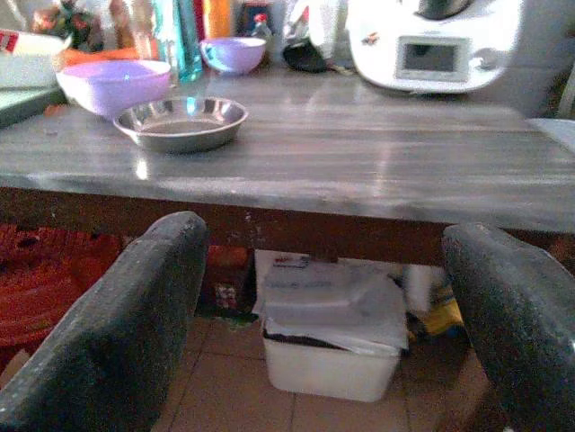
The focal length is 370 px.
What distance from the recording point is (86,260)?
674mm

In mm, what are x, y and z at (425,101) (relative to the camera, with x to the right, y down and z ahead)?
(239, -188, 618)

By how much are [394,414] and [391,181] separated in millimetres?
762

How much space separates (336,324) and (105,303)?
79.3 centimetres

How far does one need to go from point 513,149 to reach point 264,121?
12.50 inches

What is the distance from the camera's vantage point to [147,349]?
6.5 cm

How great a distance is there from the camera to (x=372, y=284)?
2.903 ft

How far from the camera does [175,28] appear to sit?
0.636m

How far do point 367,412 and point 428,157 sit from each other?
73.5 centimetres

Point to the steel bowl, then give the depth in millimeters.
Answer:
(180, 121), 482 millimeters

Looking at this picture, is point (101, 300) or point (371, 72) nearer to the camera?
point (101, 300)

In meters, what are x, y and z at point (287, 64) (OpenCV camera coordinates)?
(0.003, -0.340, 0.840)

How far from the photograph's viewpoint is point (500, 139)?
1.515ft

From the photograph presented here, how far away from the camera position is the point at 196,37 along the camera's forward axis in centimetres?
71.0

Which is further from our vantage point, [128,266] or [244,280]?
[244,280]

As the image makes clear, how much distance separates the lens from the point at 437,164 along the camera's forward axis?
0.391 m

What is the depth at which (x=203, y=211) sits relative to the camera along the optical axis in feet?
1.114

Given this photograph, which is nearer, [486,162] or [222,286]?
[486,162]
